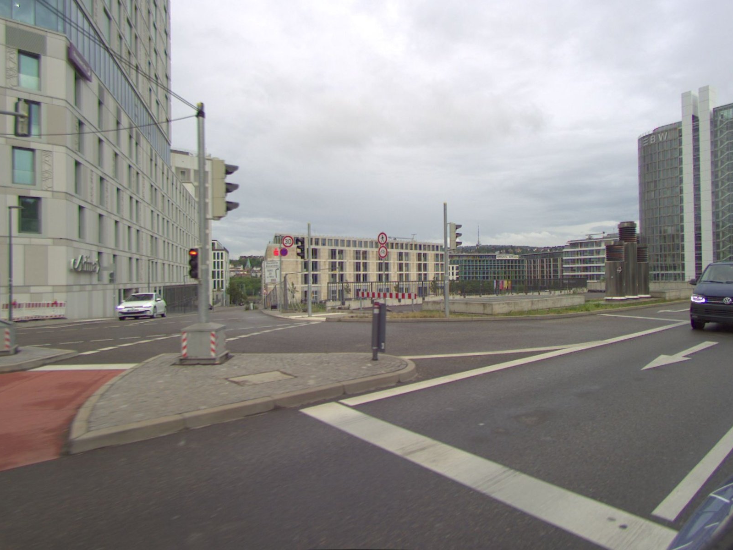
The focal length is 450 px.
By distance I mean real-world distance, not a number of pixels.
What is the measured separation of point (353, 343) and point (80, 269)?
27941 mm

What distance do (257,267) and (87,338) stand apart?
20.4 m

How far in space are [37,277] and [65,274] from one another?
1.49 meters

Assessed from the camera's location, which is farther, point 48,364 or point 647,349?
point 647,349

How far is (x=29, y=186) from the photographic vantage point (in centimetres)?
2765

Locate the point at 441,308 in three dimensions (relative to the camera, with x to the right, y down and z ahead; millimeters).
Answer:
(2971, 1279, 18129)

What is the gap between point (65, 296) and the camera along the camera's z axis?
2874 centimetres

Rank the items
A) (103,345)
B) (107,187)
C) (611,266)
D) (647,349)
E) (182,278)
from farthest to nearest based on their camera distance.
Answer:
(182,278), (107,187), (611,266), (103,345), (647,349)

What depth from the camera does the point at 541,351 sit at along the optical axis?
8975 mm

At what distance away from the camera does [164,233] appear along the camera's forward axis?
59997 millimetres

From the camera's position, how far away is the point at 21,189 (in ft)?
89.7

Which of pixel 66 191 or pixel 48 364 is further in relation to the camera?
pixel 66 191

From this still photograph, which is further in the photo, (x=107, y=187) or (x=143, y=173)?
(x=143, y=173)

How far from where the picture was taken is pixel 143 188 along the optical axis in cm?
4901

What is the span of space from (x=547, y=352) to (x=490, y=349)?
1.08m

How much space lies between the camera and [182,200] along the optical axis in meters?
75.5

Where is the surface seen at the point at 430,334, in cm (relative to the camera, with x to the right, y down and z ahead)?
(164, 146, 1167)

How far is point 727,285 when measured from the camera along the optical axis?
498 inches

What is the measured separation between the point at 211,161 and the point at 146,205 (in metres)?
48.7

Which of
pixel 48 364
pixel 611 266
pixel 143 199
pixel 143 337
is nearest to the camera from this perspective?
pixel 48 364

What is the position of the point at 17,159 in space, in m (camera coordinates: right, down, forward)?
(-21.50, -6.82, 27.56)

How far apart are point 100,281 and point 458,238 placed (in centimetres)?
3106

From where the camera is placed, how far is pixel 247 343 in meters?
10.6
